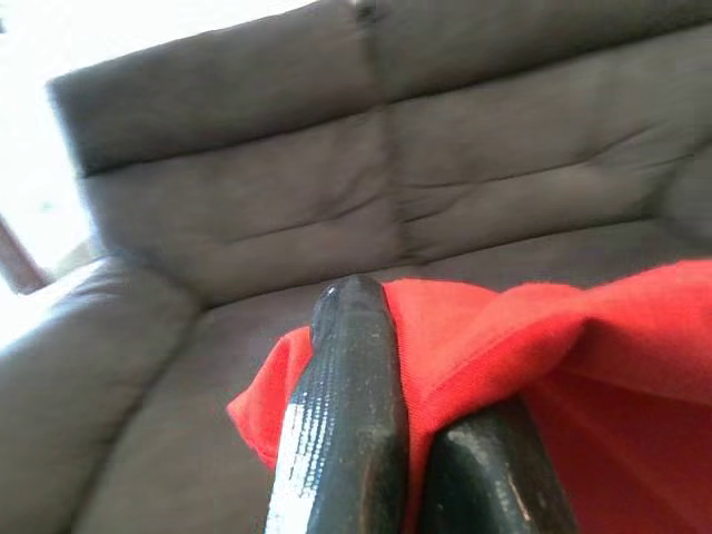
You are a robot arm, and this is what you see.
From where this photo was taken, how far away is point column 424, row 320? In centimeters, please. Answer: roughly 7.0cm
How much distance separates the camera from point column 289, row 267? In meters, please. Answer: roughly 0.912m
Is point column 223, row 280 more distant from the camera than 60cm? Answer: yes
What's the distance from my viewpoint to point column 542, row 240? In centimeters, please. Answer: roughly 85.3cm
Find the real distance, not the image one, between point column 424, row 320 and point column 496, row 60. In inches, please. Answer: roughly 35.1in
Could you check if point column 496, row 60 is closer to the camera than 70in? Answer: yes
